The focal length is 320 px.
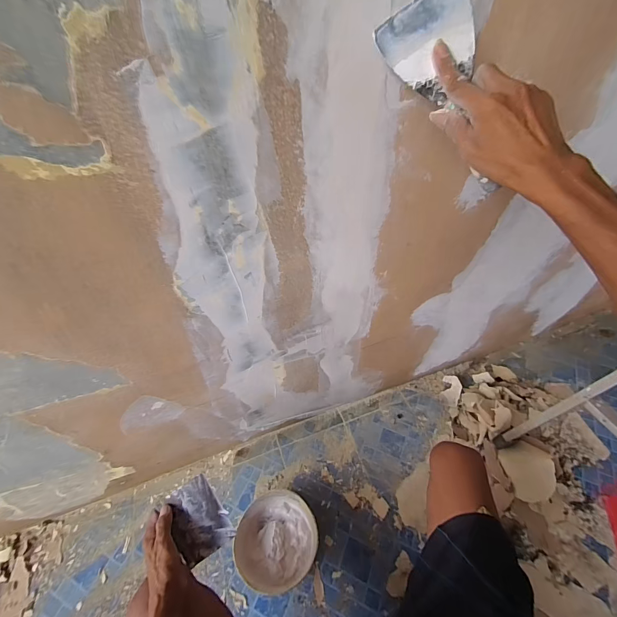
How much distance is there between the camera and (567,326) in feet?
3.612

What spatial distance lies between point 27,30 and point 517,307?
1.060m

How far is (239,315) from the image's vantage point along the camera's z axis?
1.754ft

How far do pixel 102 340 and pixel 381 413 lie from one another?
2.509ft

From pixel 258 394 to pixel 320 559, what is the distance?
1.378ft

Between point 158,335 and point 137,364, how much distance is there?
0.078m

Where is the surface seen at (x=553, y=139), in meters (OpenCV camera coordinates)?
(0.219, -0.151, 0.284)

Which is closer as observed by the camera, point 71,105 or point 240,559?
point 71,105

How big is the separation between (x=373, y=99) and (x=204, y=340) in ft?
1.415

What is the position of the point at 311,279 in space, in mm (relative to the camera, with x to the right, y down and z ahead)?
(5, -48, 534)

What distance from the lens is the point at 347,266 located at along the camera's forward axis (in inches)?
21.41

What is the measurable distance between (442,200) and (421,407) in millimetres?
674

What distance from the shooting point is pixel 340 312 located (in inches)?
24.80

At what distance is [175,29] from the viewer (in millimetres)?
267

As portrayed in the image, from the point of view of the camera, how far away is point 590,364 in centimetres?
102.6

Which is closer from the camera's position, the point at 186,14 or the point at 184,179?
the point at 186,14

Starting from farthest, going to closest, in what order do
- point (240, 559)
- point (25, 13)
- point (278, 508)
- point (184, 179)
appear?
point (278, 508)
point (240, 559)
point (184, 179)
point (25, 13)

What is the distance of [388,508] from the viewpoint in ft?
2.660

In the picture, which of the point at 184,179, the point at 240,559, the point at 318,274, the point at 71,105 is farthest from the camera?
the point at 240,559

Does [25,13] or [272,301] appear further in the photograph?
[272,301]

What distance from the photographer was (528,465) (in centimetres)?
79.9

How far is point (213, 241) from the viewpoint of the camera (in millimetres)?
420

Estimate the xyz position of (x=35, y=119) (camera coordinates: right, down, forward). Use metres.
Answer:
(-0.239, -0.165, 0.278)
